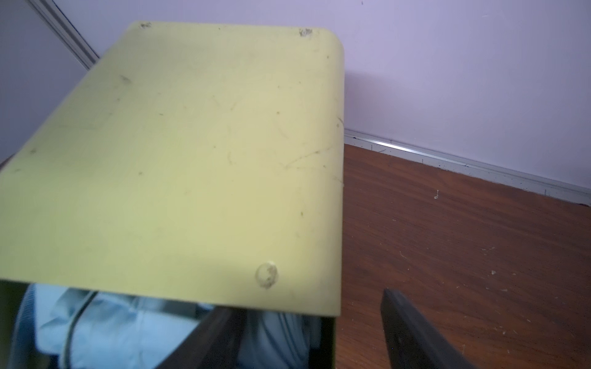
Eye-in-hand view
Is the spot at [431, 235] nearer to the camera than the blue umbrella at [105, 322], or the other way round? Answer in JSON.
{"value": "blue umbrella at [105, 322]"}
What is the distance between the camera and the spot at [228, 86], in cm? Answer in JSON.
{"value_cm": 14.4}
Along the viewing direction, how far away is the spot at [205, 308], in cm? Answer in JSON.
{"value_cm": 8.5}
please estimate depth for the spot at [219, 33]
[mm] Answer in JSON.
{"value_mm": 170}
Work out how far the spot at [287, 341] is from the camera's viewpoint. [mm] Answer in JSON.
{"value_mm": 86}
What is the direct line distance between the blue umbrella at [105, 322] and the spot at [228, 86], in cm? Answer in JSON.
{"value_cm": 13.5}
